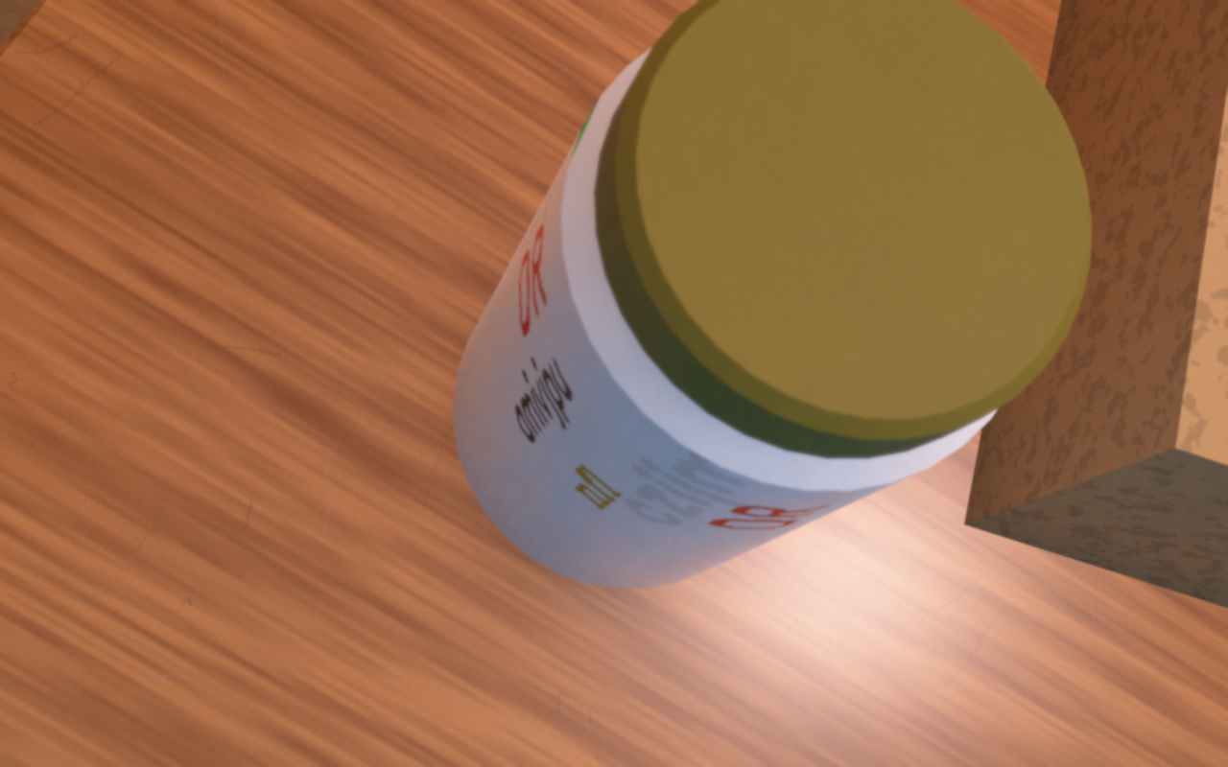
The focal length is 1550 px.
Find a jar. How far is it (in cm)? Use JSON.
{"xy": [771, 284], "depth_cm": 17.9}
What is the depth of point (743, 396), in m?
0.176
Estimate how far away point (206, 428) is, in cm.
28.5
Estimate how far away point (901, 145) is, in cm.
18.7
